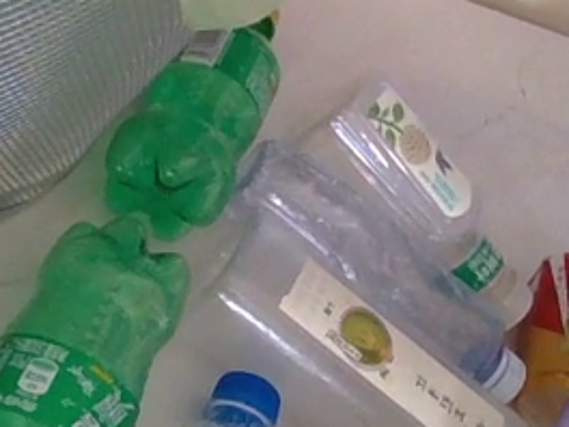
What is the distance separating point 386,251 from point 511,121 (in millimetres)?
249

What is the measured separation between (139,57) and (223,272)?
136 mm

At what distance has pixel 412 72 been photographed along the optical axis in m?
0.598

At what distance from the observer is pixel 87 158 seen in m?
0.411

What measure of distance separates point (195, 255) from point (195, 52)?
0.100 m

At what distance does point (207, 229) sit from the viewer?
1.405ft

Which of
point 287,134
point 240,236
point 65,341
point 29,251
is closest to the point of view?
point 65,341

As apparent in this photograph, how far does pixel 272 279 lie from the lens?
375 millimetres

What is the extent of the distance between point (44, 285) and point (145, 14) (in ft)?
0.441

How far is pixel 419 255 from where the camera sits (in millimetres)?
451

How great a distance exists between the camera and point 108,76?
0.273m

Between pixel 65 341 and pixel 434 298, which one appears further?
pixel 434 298

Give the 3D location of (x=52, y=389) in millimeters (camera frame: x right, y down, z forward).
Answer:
(-81, 61, 290)

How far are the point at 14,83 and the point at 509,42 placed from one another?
0.514m

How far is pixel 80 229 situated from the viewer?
343 millimetres

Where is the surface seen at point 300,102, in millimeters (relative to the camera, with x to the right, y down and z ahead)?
(9, -68, 519)

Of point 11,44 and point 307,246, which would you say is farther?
point 307,246

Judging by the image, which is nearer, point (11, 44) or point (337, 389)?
point (11, 44)

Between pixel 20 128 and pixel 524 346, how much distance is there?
1.070 feet

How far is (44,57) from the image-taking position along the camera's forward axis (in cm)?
24.4

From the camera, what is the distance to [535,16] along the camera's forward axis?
753 mm

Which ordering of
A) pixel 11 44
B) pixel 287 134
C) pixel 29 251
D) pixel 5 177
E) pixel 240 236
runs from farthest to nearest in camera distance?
pixel 287 134, pixel 240 236, pixel 29 251, pixel 5 177, pixel 11 44

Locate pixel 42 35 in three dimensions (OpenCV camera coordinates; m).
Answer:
(-0.069, -0.050, 0.233)
